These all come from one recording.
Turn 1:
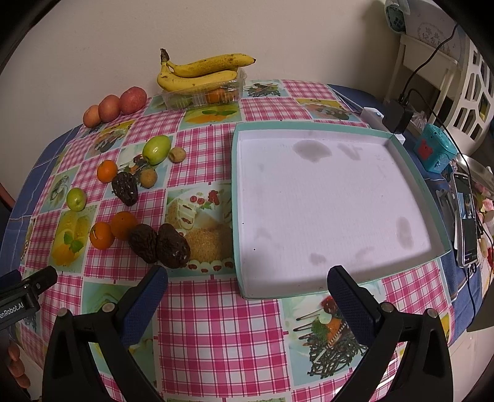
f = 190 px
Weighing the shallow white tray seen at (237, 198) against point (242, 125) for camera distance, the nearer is the shallow white tray seen at (237, 198).
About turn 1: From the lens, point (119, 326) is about 5.3 centimeters away.
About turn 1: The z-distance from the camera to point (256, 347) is 13.9 centimeters.
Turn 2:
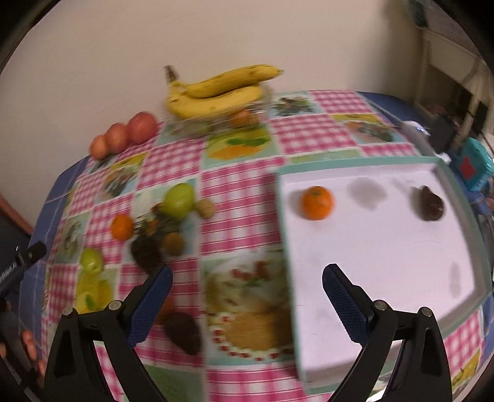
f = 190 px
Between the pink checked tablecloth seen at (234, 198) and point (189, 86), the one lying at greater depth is point (189, 86).
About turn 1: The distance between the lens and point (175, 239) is 16.8 centimeters.
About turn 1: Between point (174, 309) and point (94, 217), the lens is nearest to point (174, 309).
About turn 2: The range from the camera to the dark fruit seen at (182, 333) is 13.4 centimeters.
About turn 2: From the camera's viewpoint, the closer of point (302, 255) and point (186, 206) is point (302, 255).
